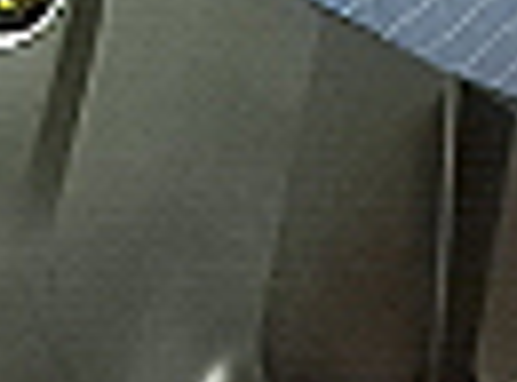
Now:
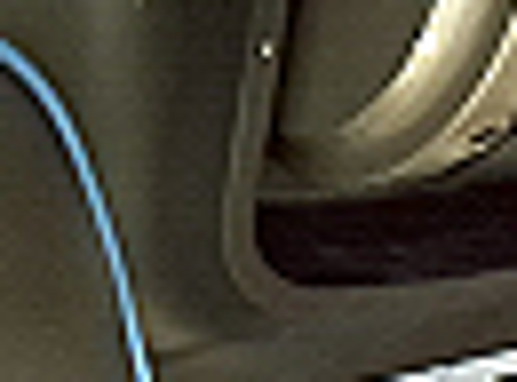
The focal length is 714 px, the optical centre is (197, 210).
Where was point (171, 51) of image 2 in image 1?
out of view
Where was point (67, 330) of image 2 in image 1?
out of view
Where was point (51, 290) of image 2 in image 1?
out of view
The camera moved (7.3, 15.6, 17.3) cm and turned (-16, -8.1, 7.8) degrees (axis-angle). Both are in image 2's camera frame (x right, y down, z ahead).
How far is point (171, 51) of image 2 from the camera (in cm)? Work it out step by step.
Same point in image 1: out of view, so can't triangulate
Depth ≈ 19.8 cm
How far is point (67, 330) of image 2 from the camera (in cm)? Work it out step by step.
Same point in image 1: out of view, so can't triangulate
Depth ≈ 21.5 cm
